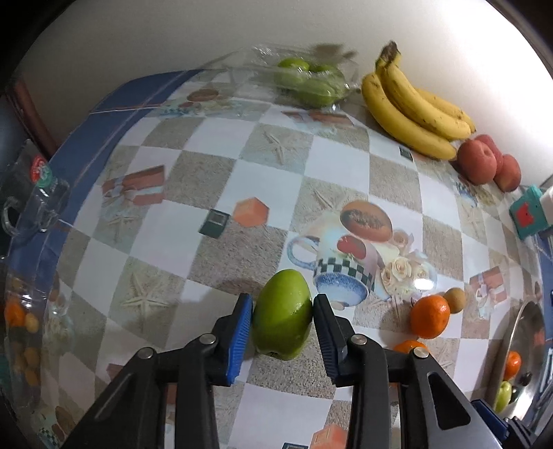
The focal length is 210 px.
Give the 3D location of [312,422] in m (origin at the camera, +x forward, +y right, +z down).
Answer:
(0.115, 0.024, 0.134)

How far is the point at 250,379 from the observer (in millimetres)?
128

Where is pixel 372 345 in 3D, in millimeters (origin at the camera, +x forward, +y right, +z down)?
(71, 36, 40)

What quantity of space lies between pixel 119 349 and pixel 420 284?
27.2 centimetres

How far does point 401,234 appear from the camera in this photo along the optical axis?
17.8 cm

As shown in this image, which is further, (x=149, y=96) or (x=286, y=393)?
(x=149, y=96)

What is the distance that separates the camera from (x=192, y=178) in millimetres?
187

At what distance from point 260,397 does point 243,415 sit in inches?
0.83

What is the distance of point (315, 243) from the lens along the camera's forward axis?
0.558ft

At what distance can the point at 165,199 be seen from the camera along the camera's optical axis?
0.583ft

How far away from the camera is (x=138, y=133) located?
0.679 ft

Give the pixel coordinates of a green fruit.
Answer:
(282,313)

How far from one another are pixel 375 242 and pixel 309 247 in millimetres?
60

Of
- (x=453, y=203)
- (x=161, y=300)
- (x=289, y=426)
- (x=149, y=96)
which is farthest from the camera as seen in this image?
(x=149, y=96)

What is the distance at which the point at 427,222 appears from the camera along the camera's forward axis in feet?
0.606

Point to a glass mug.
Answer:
(31, 197)

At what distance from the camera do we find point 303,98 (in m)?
0.237

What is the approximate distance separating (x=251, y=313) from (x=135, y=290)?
4.32 inches

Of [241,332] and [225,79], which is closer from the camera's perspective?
[241,332]

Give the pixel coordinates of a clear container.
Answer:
(21, 328)
